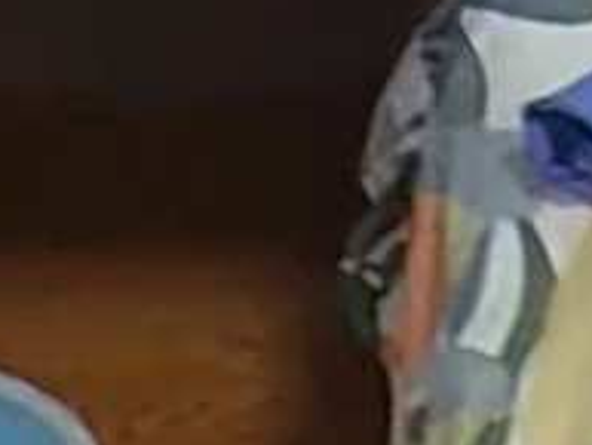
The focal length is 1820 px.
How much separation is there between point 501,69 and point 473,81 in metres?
0.043

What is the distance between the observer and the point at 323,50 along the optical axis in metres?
1.336

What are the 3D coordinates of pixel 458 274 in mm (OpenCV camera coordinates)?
(69, 22, 776)

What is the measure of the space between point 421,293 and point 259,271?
58.1cm

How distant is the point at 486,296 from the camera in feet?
2.481

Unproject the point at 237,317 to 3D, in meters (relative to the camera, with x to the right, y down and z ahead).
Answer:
(-0.044, 0.072, 1.399)

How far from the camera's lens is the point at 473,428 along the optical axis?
0.726m

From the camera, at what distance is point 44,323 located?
1.412m

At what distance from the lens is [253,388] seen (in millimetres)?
1388

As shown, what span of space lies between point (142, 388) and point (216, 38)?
269 millimetres

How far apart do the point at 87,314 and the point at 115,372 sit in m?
0.049

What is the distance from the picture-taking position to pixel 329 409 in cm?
136.8

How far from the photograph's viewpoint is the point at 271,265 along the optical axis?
140.3 centimetres

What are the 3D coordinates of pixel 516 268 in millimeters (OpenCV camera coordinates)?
(95, 20, 778)

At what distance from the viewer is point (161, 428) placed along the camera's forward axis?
138.3 centimetres

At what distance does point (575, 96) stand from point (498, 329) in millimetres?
104

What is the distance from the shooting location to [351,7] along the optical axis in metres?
1.305

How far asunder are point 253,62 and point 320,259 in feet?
0.526
